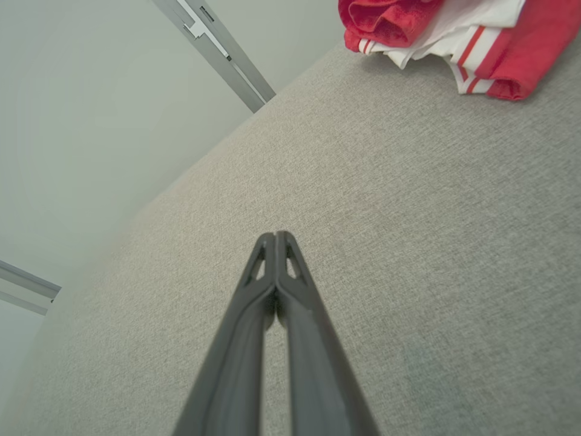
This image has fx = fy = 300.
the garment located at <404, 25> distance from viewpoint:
217 millimetres.
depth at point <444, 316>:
153 millimetres.
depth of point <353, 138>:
252 millimetres.
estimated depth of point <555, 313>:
131 millimetres.
